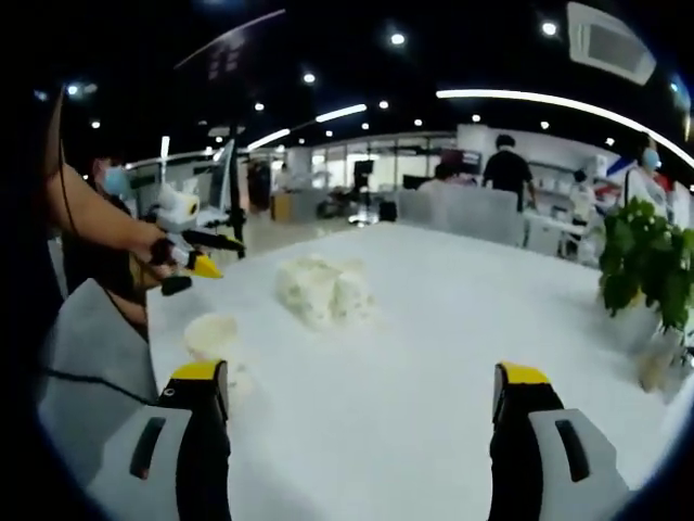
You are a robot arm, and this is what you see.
the lone cup seen at column 211, row 334 distance to camera	0.7 ft
pixel column 308, row 312 distance to camera	1.2 ft
pixel column 344, row 154 distance to camera	17.3 ft
pixel column 439, row 132 distance to camera	14.7 ft
pixel column 319, row 113 distance to camera	13.9 ft
